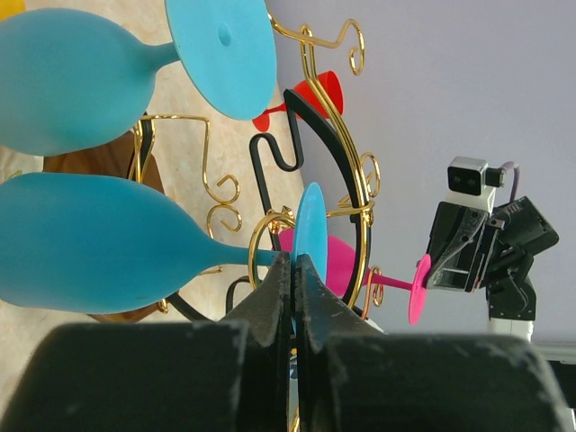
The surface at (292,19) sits 80.4 cm from the camera.
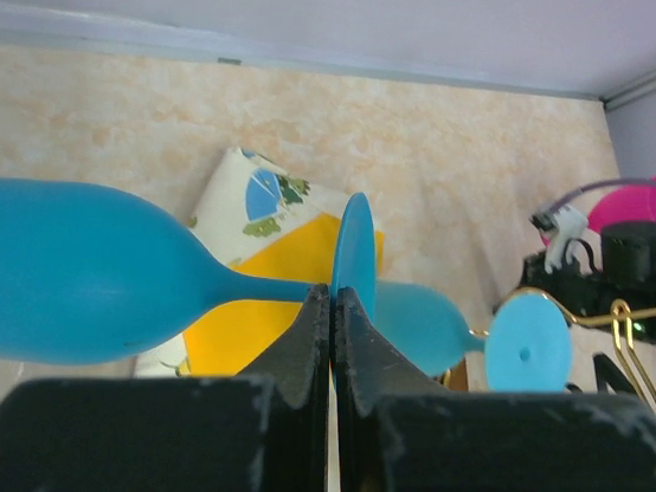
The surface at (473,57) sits 64.2 cm from the camera.
